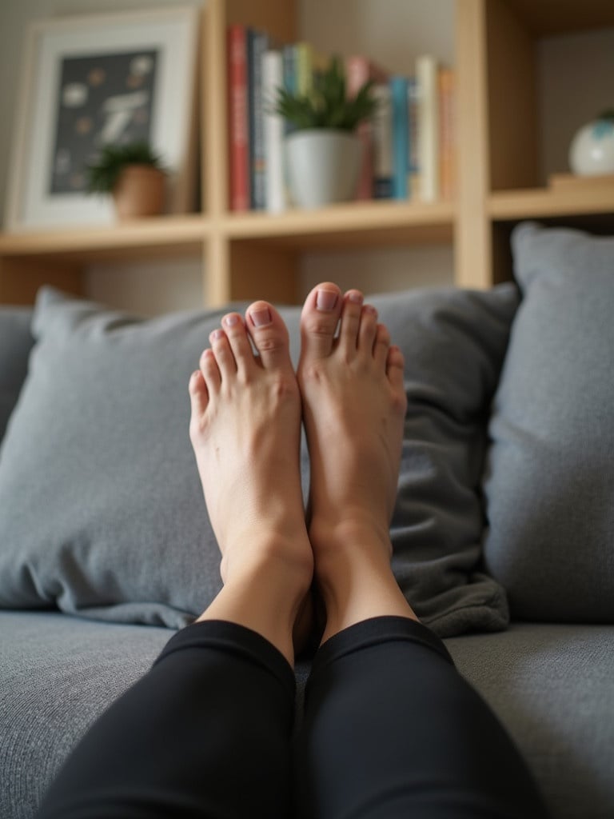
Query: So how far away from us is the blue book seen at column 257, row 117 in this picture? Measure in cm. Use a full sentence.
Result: Looking through the camera, the blue book seen at column 257, row 117 is about 189.3 cm away.
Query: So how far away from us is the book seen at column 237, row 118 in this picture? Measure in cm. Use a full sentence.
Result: Looking through the camera, the book seen at column 237, row 118 is about 189.5 cm away.
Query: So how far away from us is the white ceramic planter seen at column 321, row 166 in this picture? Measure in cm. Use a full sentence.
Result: Looking through the camera, the white ceramic planter seen at column 321, row 166 is about 181.4 cm away.
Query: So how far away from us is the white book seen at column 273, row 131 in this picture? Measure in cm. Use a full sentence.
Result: Looking through the camera, the white book seen at column 273, row 131 is about 188.0 cm away.
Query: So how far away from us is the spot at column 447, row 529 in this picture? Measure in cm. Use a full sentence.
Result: Looking through the camera, the spot at column 447, row 529 is about 131.1 cm away.
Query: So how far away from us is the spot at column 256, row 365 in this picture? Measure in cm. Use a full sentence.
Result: Looking through the camera, the spot at column 256, row 365 is about 141.7 cm away.
